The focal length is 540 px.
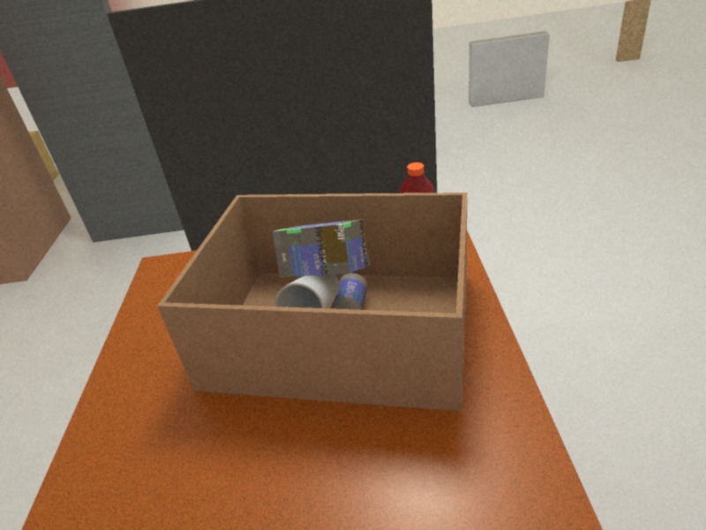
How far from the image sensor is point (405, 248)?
942 millimetres

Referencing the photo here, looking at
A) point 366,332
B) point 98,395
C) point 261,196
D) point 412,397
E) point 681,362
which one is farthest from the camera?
point 681,362

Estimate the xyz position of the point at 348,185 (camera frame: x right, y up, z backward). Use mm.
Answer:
(-13, 211, -1432)

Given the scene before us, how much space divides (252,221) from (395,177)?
56.6cm

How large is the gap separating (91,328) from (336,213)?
1455 millimetres

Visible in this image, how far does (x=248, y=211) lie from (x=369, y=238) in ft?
0.727

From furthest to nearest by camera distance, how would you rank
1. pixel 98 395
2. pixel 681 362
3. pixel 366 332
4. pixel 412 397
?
pixel 681 362
pixel 98 395
pixel 412 397
pixel 366 332

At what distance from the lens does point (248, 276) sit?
38.88 inches

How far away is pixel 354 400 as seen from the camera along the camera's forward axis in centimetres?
75.8

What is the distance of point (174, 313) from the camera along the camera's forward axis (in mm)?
718

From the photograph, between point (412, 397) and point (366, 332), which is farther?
point (412, 397)

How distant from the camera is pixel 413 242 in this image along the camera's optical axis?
0.932 metres

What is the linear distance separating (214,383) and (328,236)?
277 mm

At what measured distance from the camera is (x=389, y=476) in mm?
662

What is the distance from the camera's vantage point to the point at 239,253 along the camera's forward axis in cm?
94.9

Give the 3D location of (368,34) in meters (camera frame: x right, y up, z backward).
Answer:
(0.035, 0.522, -1.213)

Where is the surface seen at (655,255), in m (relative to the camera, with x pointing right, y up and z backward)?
(1.096, 0.034, -1.943)

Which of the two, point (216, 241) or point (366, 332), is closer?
point (366, 332)

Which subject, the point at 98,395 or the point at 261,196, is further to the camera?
the point at 261,196

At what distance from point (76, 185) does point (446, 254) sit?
77.72 inches

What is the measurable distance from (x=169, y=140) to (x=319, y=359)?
852mm

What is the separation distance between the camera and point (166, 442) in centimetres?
74.3

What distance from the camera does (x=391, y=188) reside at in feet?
4.741
